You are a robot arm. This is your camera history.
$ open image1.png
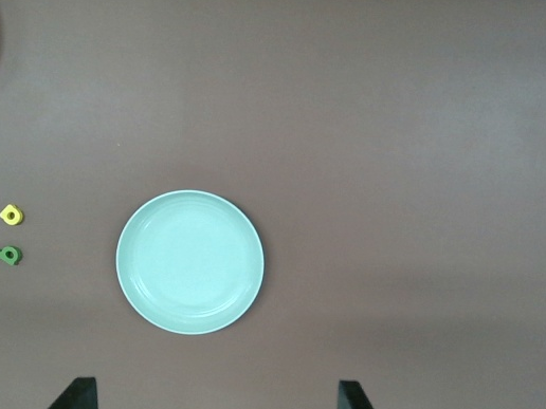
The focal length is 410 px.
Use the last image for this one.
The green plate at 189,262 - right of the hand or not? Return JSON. {"result": false}
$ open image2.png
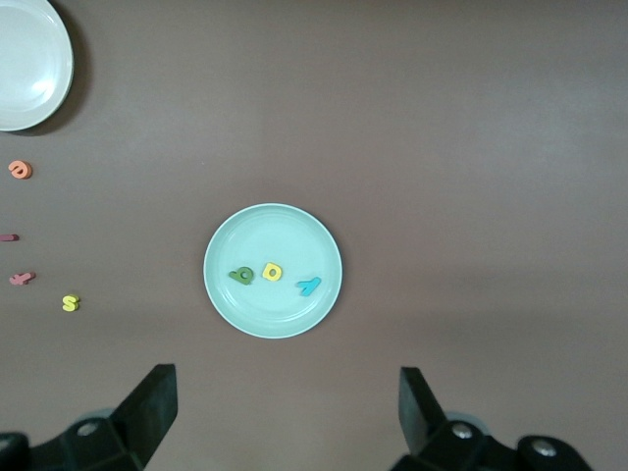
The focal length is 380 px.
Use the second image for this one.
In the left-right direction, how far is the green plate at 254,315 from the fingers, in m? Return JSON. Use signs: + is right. {"right_m": -0.078}
